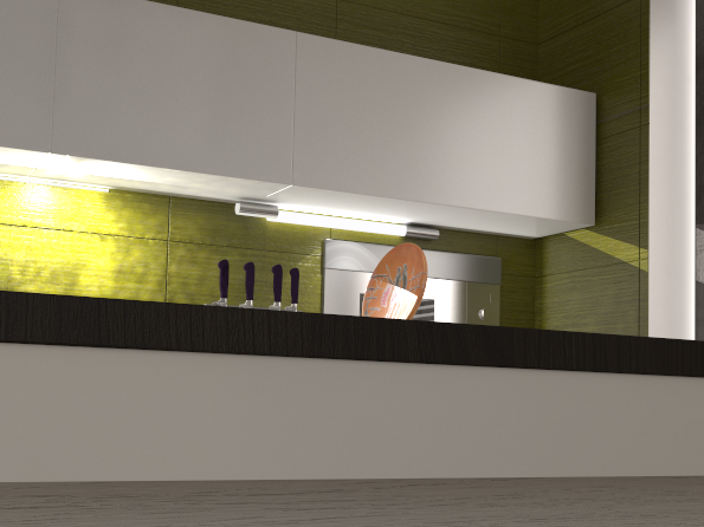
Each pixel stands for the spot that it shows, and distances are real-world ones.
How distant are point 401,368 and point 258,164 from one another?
5.40ft

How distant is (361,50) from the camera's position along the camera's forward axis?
9.97 feet

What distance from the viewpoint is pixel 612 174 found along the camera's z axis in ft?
10.9

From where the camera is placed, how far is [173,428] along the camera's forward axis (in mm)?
1144

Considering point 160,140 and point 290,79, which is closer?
point 160,140

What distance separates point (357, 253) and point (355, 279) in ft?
0.27

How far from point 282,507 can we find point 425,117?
1889mm

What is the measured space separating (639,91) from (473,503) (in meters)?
2.05

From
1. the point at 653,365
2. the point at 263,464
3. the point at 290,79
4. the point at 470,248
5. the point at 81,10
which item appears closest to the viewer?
the point at 263,464

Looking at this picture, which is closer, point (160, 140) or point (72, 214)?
point (160, 140)

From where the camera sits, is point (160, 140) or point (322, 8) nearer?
point (160, 140)

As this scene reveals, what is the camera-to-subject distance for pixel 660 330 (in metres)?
3.15

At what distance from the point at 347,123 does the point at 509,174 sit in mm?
563

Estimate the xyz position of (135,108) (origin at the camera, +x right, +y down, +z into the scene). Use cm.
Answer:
(-55, -39, 271)

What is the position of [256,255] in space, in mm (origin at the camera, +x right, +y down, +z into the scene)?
(-289, -22, 3178)

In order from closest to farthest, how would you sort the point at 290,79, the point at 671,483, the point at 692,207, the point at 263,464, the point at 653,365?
the point at 263,464 → the point at 653,365 → the point at 671,483 → the point at 290,79 → the point at 692,207

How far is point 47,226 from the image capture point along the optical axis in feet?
9.54

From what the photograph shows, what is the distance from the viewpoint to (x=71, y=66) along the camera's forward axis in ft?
8.70

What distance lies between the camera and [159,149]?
2.73 m

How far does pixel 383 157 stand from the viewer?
3033 millimetres

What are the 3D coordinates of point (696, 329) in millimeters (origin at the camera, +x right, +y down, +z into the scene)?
(1044, 199, 3162)

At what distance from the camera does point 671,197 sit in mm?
3224

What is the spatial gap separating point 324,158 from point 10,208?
0.87 meters
